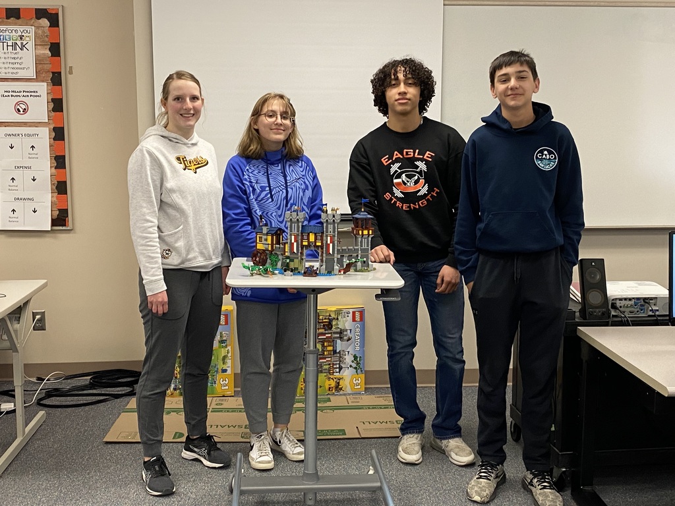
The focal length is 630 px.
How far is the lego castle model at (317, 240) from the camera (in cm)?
202.1
